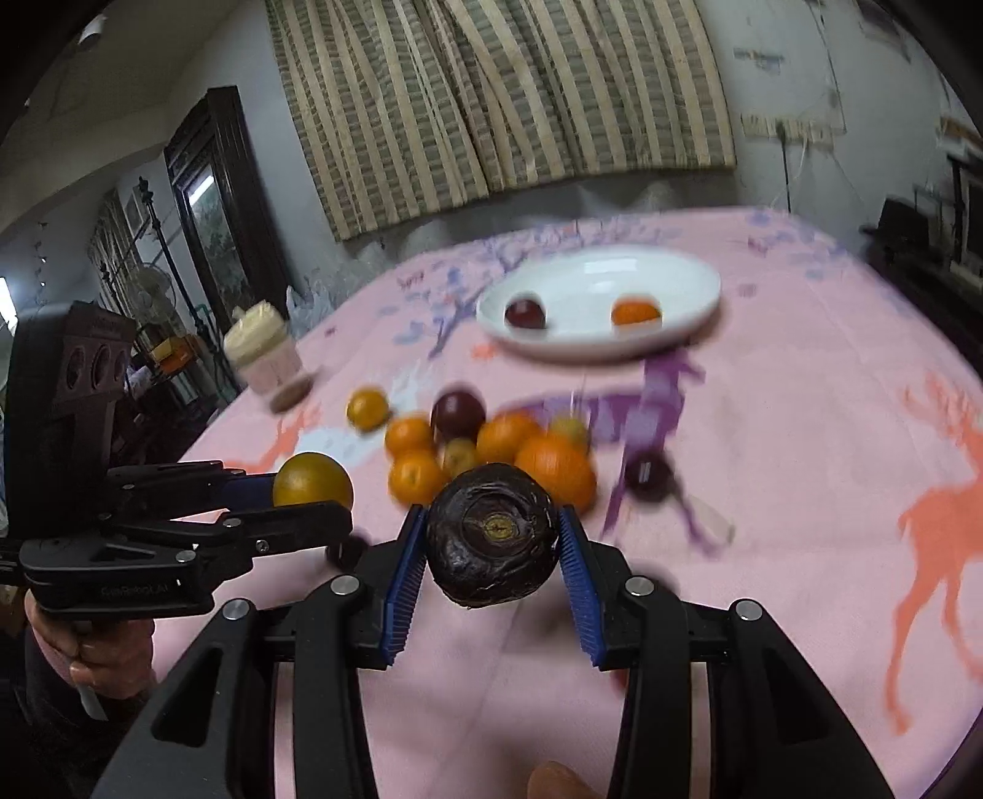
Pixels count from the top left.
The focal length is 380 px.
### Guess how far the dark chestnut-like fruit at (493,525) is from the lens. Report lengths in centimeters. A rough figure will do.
11

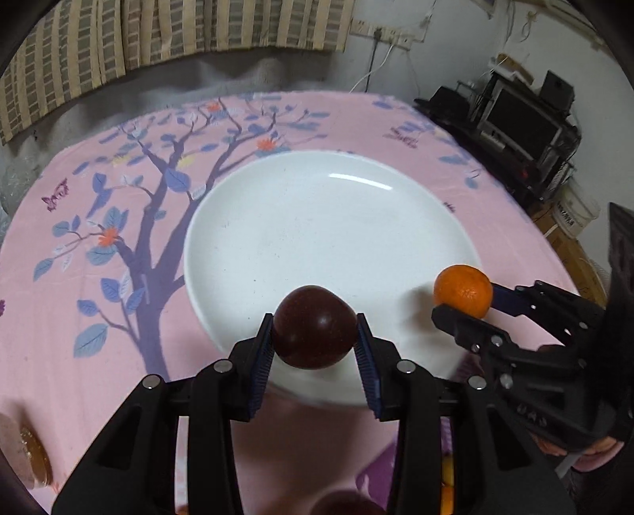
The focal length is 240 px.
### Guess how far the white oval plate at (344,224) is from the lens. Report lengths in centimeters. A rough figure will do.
23

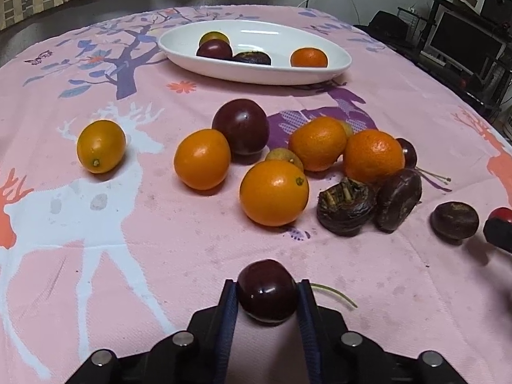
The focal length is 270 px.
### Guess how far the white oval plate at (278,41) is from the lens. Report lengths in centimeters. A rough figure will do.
37

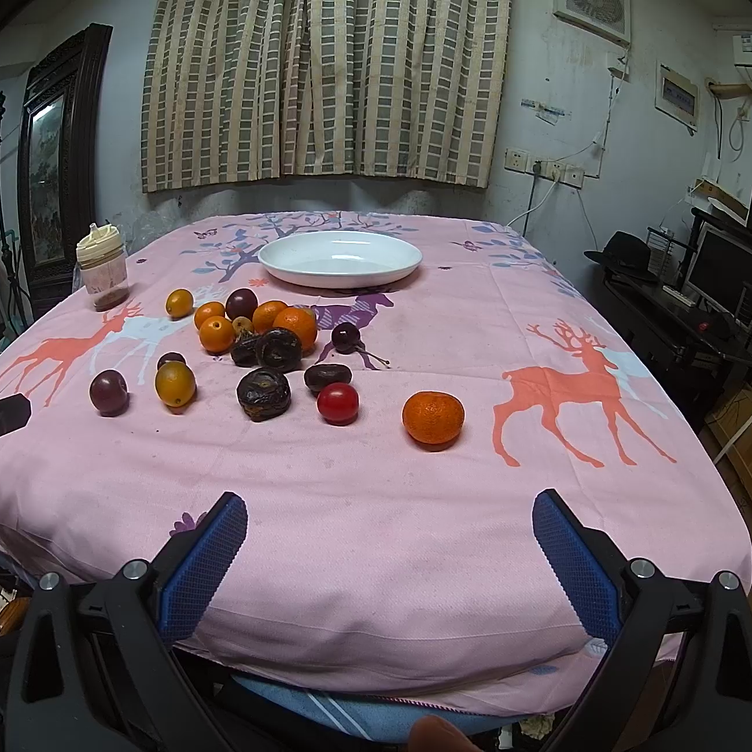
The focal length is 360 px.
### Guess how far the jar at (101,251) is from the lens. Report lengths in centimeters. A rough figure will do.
36

